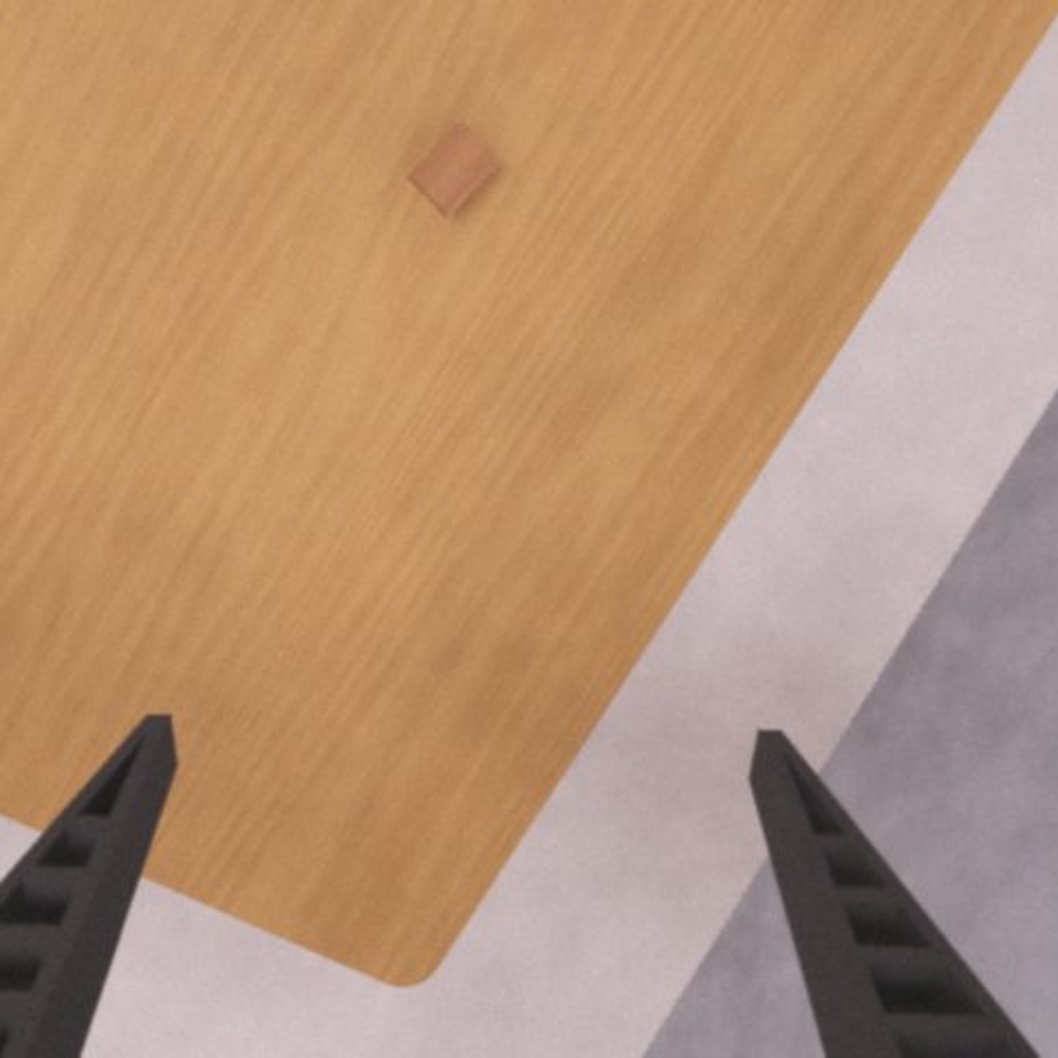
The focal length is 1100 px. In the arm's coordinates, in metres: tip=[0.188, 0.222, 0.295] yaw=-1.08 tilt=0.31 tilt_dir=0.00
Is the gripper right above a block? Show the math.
Block: at (455, 168)
Spot straight below the gripper: (366, 446)
Error right in the picture ≈ 0.028 m
Error up in the picture ≈ 0.097 m
Picture right, in the arm's axes = (cos(yaw), sin(yaw)) = (cos(-1.08), sin(-1.08)) = (0.471, -0.882)
Picture up, in the arm's axes = (-sin(yaw), cos(yaw)) = (0.882, 0.471)
Move = error right × picture right + error up × picture up = 0.028 × (0.471, -0.882) + 0.097 × (0.882, 0.471) = (0.099, 0.021) m
Goal = tip + move = (0.188, 0.222) + (0.099, 0.021) = (0.287, 0.243) m
Distance to move = √(0.099² + 0.021²) = 0.101 m
Lined up (within 0.02 m)? 0.101 ≥ 0.02, so no
